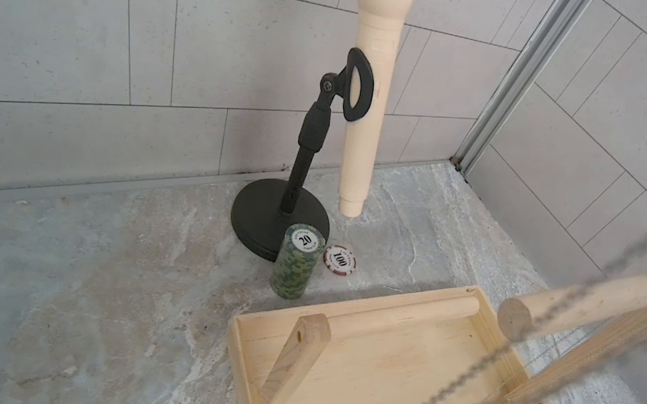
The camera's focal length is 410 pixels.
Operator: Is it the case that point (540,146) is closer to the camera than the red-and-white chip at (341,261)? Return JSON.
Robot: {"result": false}
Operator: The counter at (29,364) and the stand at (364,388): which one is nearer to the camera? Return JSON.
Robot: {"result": "counter"}
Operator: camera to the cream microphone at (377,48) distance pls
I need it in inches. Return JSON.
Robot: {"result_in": 12.5}
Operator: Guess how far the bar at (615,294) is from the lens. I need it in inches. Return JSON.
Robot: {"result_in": 6.9}
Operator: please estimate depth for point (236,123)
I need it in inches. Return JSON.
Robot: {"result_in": 19.5}
